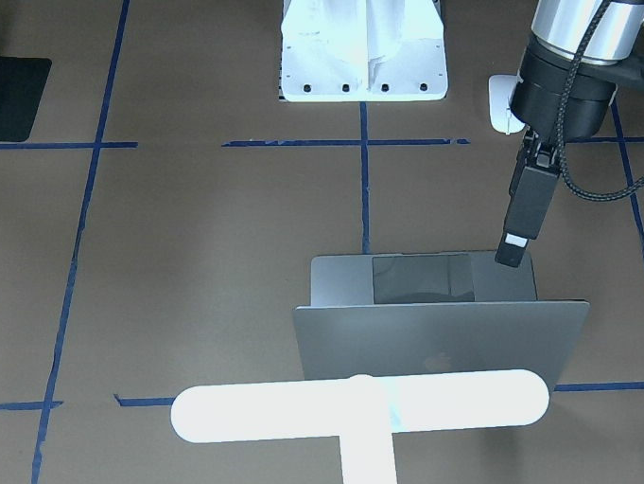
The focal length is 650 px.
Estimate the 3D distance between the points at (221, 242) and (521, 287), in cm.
42.4
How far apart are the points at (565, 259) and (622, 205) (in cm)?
13.6
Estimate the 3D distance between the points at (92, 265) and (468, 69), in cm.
64.9
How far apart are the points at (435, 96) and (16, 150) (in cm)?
63.2
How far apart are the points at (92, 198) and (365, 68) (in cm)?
44.6
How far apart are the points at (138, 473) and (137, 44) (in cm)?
69.6
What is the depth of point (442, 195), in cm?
96.5
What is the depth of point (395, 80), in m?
1.030
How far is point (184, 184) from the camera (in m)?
0.956
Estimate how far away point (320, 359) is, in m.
0.719
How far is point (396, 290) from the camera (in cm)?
88.5
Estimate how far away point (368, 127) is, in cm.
100.8
